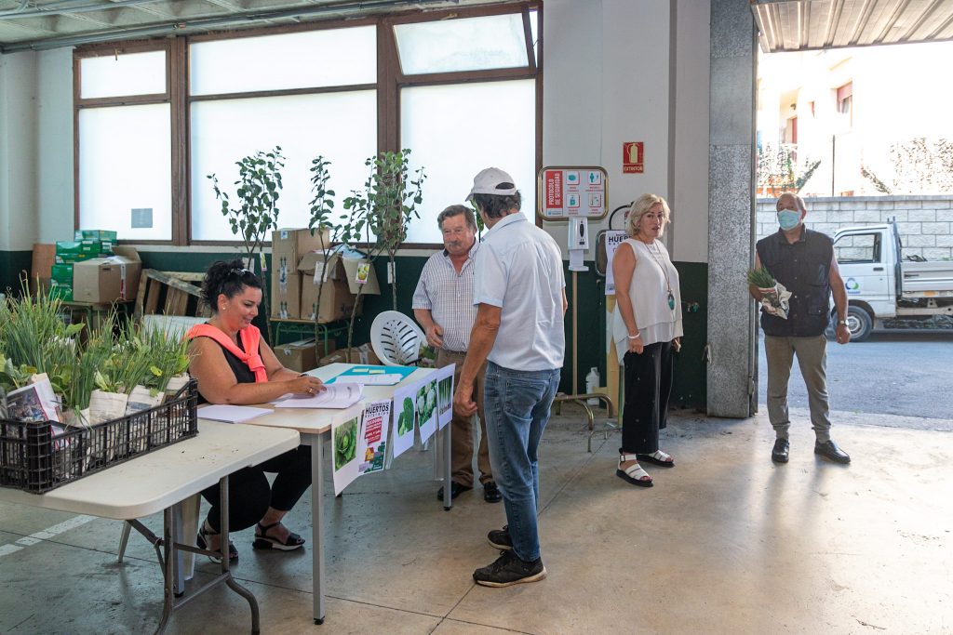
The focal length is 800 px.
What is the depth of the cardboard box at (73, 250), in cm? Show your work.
Opposite edges: (55, 254), (87, 254)
Real span ≈ 29.8 cm
Span in pixels = 87 − 55 = 32 px
Depth = focal length × real span ÷ span in pixels = 800 × 29.8 ÷ 32 = 745.0 cm
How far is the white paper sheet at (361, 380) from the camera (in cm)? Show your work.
Opposite edges: (330, 381), (401, 379)
Real span ≈ 31.5 cm
Span in pixels = √((401 − 330)² + (381 − 379)²) = 71 px
Depth = focal length × real span ÷ span in pixels = 800 × 31.5 ÷ 71 = 354.9 cm
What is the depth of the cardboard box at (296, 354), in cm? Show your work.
Opposite edges: (276, 355), (318, 355)
Real span ≈ 34.4 cm
Span in pixels = 318 − 276 = 42 px
Depth = focal length × real span ÷ span in pixels = 800 × 34.4 ÷ 42 = 655.2 cm
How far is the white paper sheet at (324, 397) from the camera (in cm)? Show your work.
Opposite edges: (277, 400), (360, 400)
Real span ≈ 31.3 cm
Span in pixels = 360 − 277 = 83 px
Depth = focal length × real span ÷ span in pixels = 800 × 31.3 ÷ 83 = 301.7 cm
